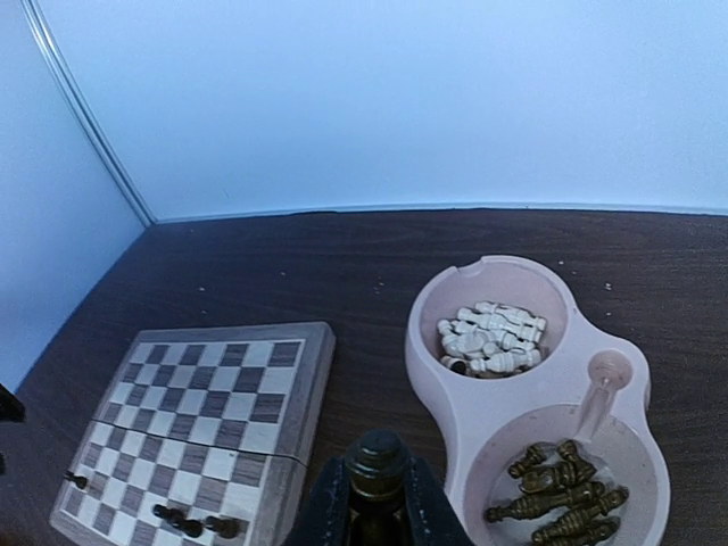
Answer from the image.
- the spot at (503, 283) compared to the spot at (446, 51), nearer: The spot at (503, 283).
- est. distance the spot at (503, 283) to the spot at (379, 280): 15 cm.
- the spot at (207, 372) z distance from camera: 37 cm.
